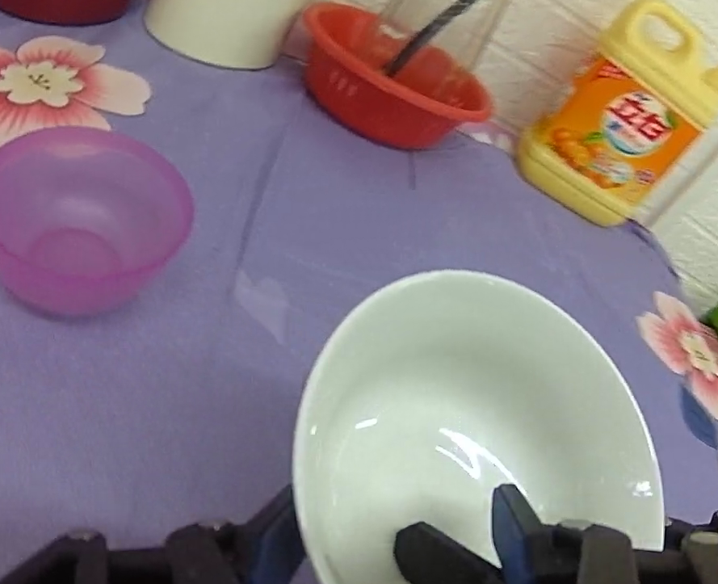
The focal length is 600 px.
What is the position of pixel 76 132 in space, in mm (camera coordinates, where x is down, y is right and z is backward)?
(-79, -138, -262)

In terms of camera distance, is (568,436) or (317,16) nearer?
(568,436)

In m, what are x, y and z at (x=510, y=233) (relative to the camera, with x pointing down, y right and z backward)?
(-0.050, 0.124, -0.487)

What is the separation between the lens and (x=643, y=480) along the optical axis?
0.151 metres

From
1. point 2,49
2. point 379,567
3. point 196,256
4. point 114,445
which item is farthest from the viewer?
point 2,49

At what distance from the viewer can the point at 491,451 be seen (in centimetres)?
17.6

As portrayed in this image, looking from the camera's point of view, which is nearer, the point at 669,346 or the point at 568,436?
the point at 568,436

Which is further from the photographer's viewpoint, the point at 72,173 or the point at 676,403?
the point at 676,403

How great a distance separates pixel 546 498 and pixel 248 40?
0.417m

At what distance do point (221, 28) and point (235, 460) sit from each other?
0.346m

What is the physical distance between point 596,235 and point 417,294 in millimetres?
496

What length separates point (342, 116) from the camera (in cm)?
47.3

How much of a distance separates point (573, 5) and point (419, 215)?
0.325 metres

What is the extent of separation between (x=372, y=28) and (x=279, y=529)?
437 millimetres

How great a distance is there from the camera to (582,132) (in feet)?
1.787

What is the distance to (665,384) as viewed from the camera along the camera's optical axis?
44.1 cm

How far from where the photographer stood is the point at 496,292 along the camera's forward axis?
0.159 metres

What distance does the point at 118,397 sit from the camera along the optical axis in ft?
0.748

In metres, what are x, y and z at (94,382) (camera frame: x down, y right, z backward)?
(0.034, -0.109, -0.228)

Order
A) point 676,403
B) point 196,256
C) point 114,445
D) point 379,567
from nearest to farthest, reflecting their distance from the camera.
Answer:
point 379,567
point 114,445
point 196,256
point 676,403

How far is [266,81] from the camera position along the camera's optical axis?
1.552 ft

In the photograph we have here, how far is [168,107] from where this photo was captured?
0.385m

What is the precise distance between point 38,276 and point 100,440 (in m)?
0.066
